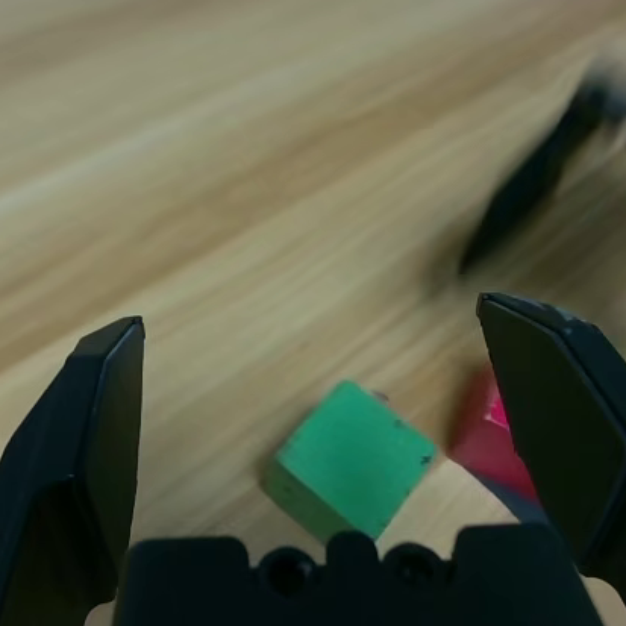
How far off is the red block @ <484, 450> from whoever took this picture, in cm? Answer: 22.1 cm
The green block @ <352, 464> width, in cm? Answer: 3.9 cm
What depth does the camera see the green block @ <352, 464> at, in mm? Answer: 194 mm
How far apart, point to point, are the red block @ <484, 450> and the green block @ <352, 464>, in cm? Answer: 6.1 cm
